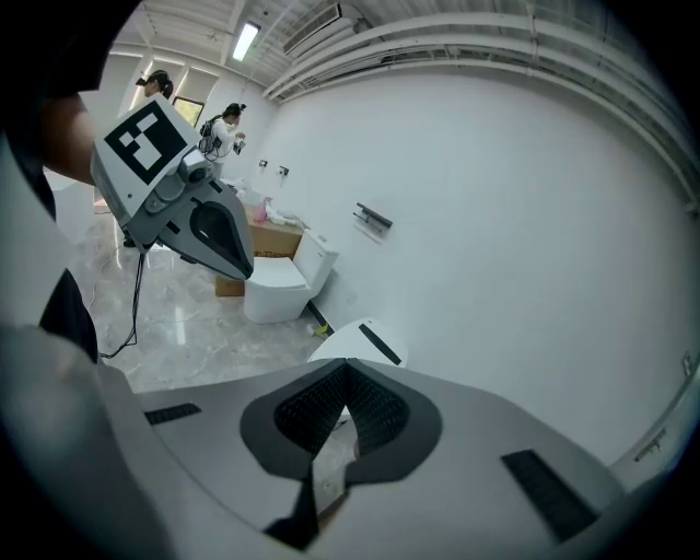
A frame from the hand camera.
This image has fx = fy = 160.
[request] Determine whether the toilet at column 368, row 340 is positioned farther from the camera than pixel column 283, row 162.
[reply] no
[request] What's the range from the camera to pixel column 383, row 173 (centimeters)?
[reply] about 114.2 centimeters
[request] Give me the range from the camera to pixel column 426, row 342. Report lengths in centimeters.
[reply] about 94.1 centimeters
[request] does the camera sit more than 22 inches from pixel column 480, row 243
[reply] yes
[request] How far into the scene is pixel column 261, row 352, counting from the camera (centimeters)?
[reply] about 103.2 centimeters
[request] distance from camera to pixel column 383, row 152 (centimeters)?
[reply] about 113.5 centimeters
